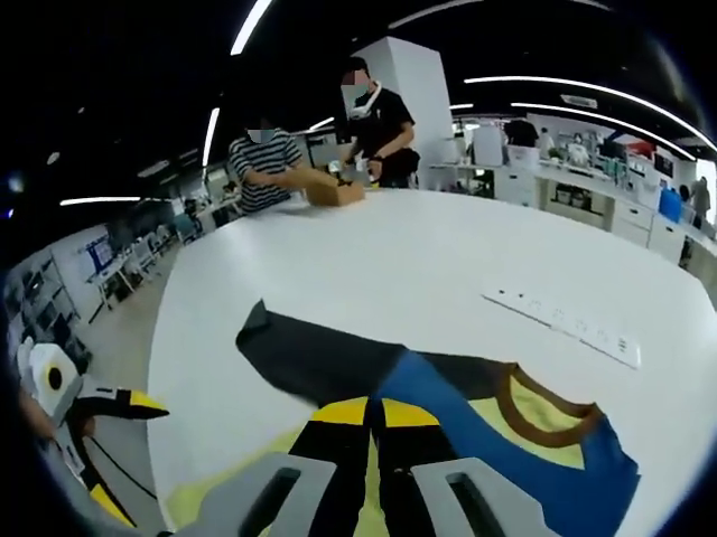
<question>how far away is the power strip at [566, 326] from the camera in this shot
[centimetres] Round it. Digits only.</question>
<answer>26</answer>
<question>Range to point [364, 414]? [centimetres] Round it. Digits only.</question>
<answer>9</answer>
<question>Looking at this photo, what's the depth of point [379, 166]? [centimetres] Round it. Digits only.</question>
<answer>108</answer>
<question>Is point [520, 131] more in the foreground than point [438, 333]? (Y/N)</question>
<answer>N</answer>
